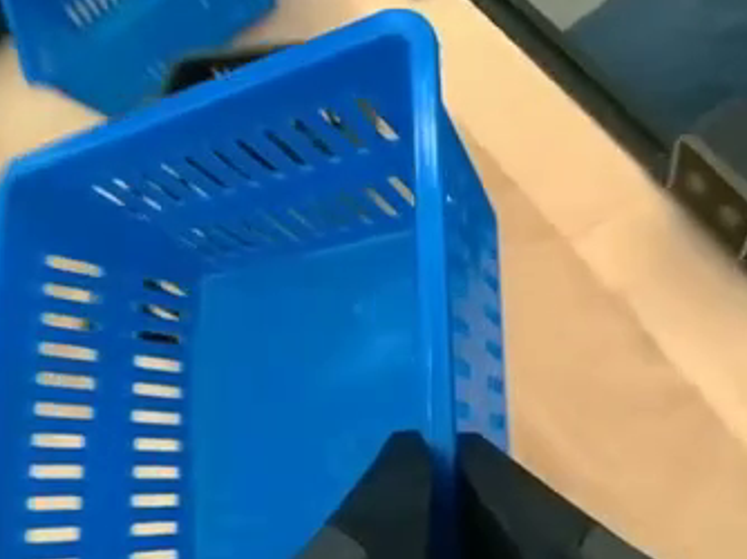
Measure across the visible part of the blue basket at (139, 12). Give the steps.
Real span: about 13.8 cm
Opposite edges: (10, 26), (244, 26)
Span in pixels = 244 - 10 = 234 px
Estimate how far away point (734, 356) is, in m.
0.280
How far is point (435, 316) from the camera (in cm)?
10.7
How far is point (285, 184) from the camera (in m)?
0.169
